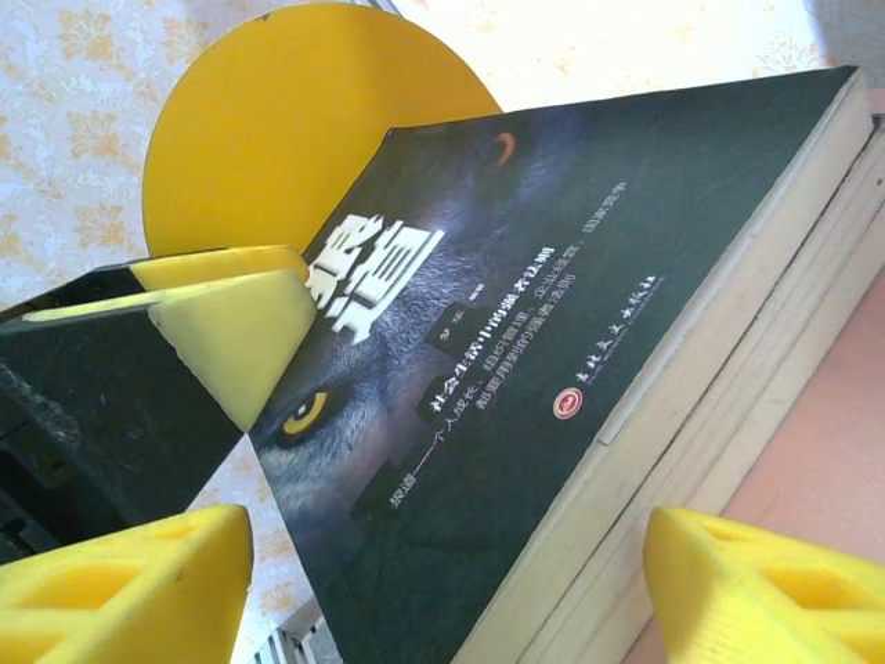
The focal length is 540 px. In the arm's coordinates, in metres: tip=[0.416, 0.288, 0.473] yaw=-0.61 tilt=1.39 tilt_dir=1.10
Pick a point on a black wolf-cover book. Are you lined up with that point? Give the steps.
Black wolf-cover book: pixel (508, 262)
Going straight down, the gripper lands at: (463, 540)
Gap right in the picture ≈ 0.019 m
Gap up in the picture ≈ 0.067 m
Picture right, in the arm's axes = (cos(yaw), sin(yaw)) = (cos(-0.61), sin(-0.61)) = (0.820, -0.573)
Picture up, in the arm's axes = (-sin(yaw), cos(yaw)) = (0.573, 0.820)
Move = gap right * picture right + gap up * picture up = 0.019 * (0.820, -0.573) + 0.067 * (0.573, 0.820) = (0.054, 0.044) m
Target = tip + move = (0.416, 0.288) + (0.054, 0.044) = (0.470, 0.332) m
Distance to move = sqrt(0.054^2 + 0.044^2) = 0.070 m
Lined up (within 0.02 m)? 0.070 >= 0.02, so no
